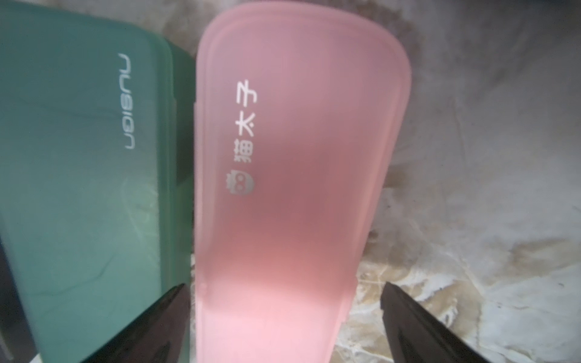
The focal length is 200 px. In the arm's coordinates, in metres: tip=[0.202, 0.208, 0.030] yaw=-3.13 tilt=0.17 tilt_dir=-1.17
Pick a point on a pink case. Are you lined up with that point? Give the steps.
Pink case: at (305, 74)
Going straight down, the gripper lands at: (287, 294)
Offset right in the picture ≈ 0.006 m
Offset up in the picture ≈ 0.088 m
Picture right, in the arm's axes = (cos(yaw), sin(yaw)) = (cos(-3.13), sin(-3.13)) = (-1.000, -0.012)
Picture up, in the arm's axes = (-sin(yaw), cos(yaw)) = (0.012, -1.000)
Move = offset right * picture right + offset up * picture up = 0.006 * (-1.000, -0.012) + 0.088 * (0.012, -1.000) = (-0.005, -0.088) m
Goal = tip + move = (0.202, 0.208) + (-0.005, -0.088) = (0.197, 0.120) m
Distance to move = sqrt((-0.005)^2 + (-0.088)^2) = 0.088 m
Lined up (within 0.02 m)? 0.088 >= 0.02, so no
